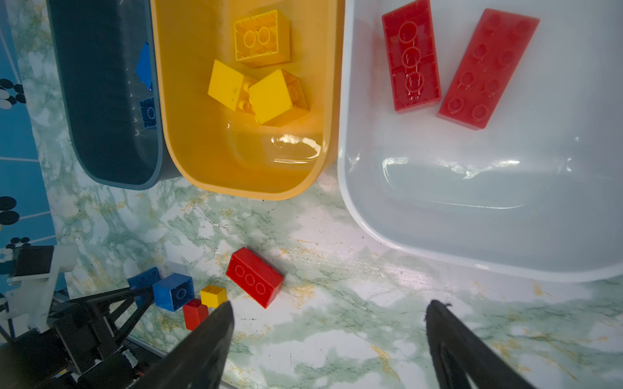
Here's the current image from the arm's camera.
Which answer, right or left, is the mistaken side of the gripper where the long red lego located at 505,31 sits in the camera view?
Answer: Left.
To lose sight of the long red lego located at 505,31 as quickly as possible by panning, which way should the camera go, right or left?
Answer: Left.
